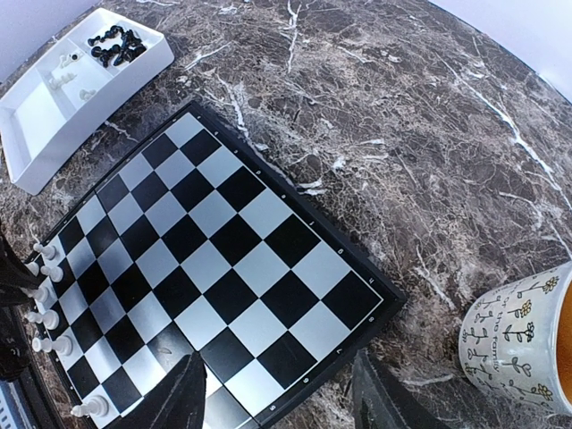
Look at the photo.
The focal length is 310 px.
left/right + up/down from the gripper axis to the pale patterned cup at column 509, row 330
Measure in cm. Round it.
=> 13 centimetres right / 3 centimetres down.
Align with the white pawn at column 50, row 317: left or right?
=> Left.
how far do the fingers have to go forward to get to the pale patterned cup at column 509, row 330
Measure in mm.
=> 28 millimetres.
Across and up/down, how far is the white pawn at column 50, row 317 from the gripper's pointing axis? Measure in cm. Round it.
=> 22 centimetres left / 10 centimetres down.
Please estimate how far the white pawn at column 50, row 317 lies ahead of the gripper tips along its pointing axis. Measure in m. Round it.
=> 0.10 metres.
